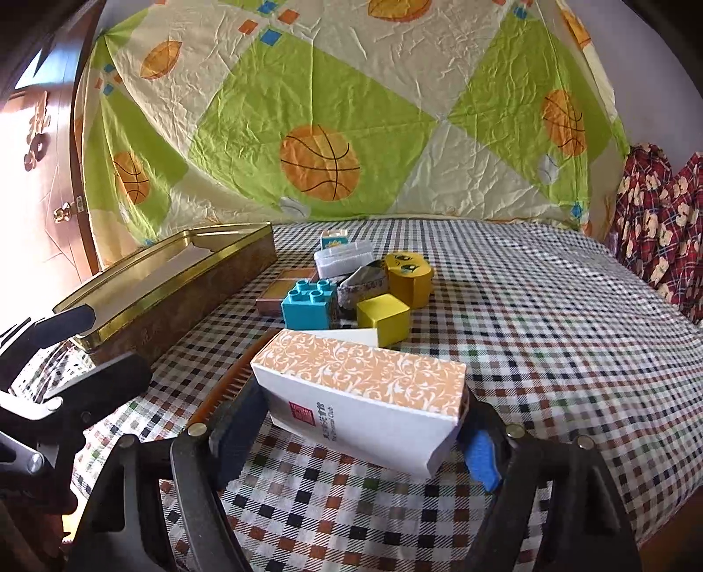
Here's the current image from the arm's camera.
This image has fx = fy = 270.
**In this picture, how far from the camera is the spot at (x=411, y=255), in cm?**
26.3

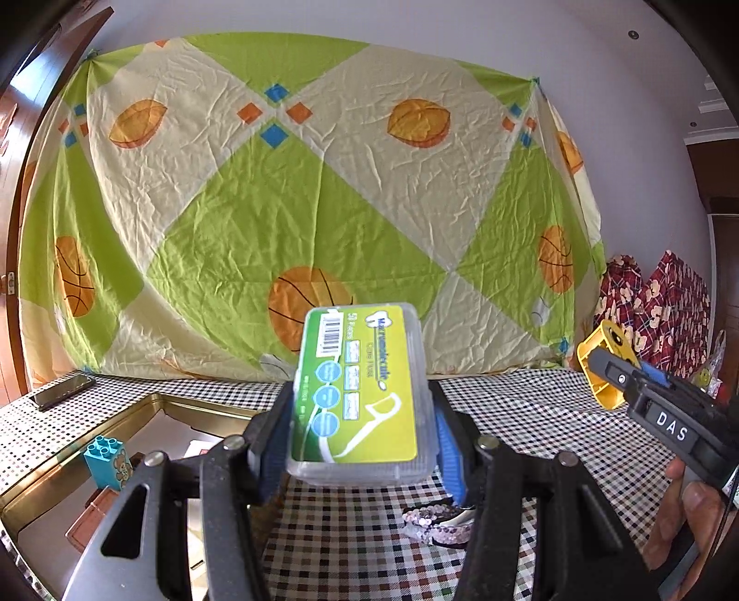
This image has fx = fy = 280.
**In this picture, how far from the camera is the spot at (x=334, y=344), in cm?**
11.6

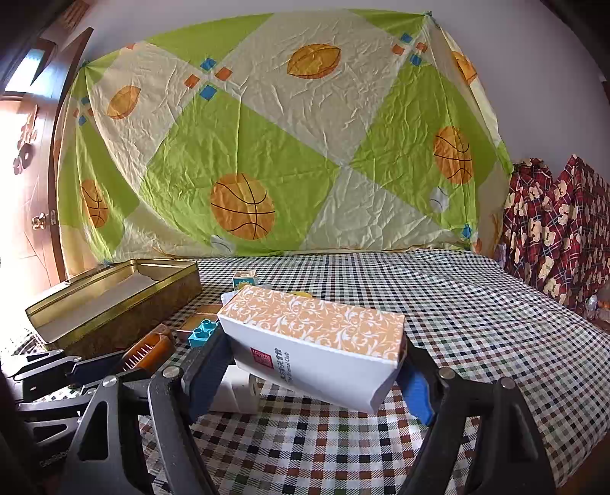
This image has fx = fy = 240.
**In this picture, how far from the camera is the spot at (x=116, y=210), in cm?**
50.6

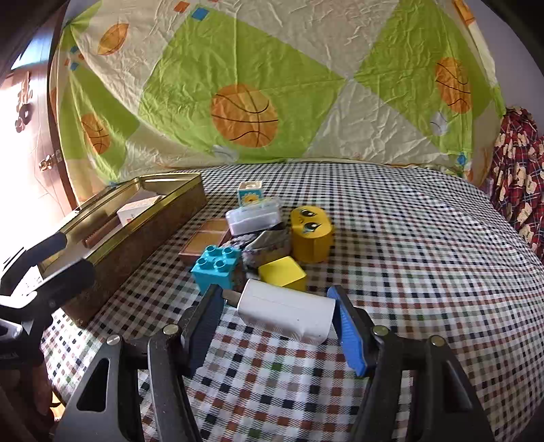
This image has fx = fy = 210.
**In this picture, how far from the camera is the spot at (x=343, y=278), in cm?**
18.1

